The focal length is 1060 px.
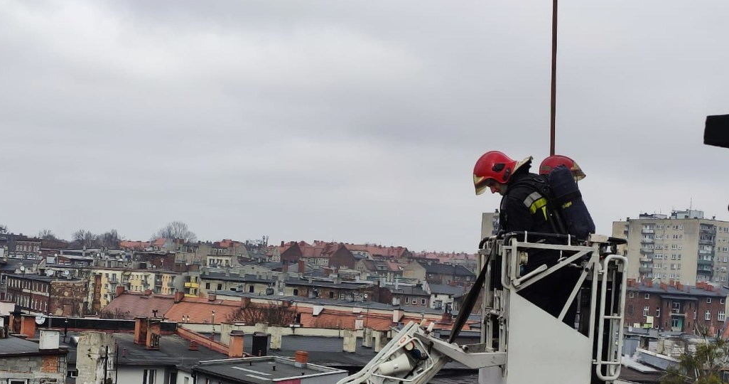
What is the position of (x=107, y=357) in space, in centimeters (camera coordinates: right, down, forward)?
(-649, 417, 2672)

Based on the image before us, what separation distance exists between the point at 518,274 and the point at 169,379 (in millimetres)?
37347

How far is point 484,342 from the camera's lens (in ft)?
29.0

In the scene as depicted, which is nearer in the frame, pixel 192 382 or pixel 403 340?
pixel 403 340

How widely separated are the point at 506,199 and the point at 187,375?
3541 cm

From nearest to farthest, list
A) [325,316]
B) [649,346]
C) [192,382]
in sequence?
[192,382], [649,346], [325,316]

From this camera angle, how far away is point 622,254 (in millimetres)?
8906

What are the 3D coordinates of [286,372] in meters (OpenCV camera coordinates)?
(-2.82, 6.55, 38.50)

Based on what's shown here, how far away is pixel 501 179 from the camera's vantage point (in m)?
8.82

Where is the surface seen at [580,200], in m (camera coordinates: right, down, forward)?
(1.72, 0.07, 8.49)

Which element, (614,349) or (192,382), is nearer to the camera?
(614,349)

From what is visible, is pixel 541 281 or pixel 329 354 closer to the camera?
pixel 541 281

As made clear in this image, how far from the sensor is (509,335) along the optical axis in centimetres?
817

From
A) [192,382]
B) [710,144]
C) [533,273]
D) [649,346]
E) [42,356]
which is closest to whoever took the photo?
[710,144]

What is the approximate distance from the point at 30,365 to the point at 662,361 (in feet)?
100

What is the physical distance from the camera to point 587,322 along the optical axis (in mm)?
8416

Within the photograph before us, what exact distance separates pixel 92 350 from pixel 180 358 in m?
18.7

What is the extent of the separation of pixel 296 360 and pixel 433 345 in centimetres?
3185

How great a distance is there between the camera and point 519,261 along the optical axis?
8.20m

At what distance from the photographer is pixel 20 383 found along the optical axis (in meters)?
33.8

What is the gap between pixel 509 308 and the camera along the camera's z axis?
816 cm

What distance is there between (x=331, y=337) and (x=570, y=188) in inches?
2141

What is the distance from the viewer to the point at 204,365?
39.5m
